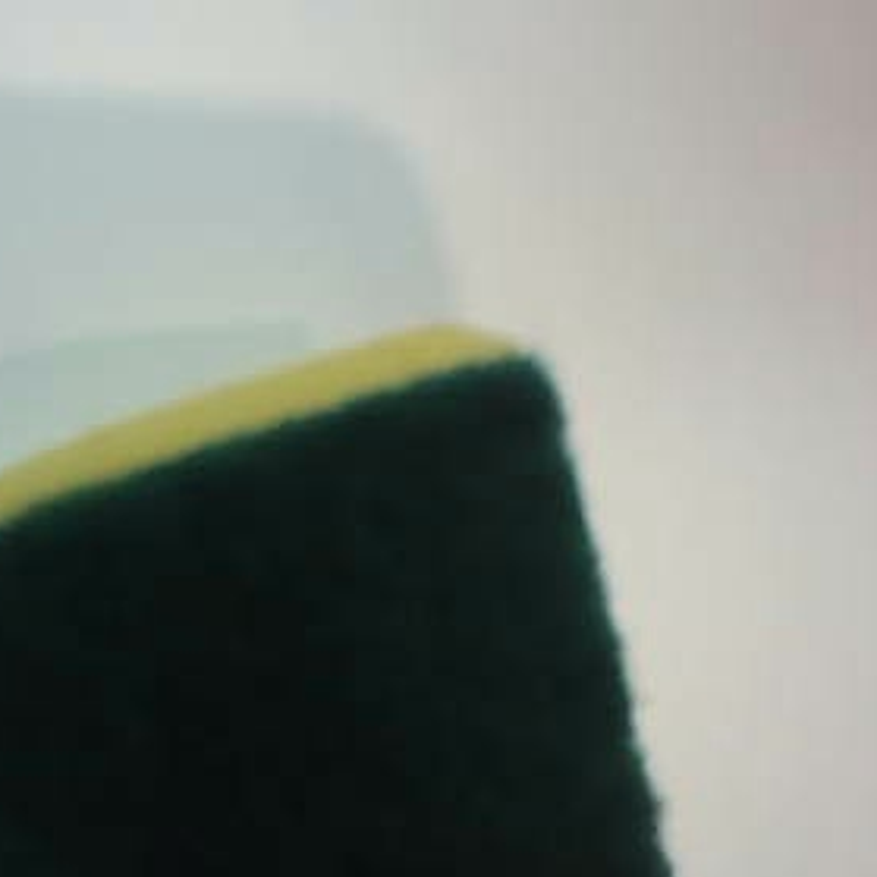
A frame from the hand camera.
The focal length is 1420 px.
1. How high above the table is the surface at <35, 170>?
0 cm
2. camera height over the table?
11 cm
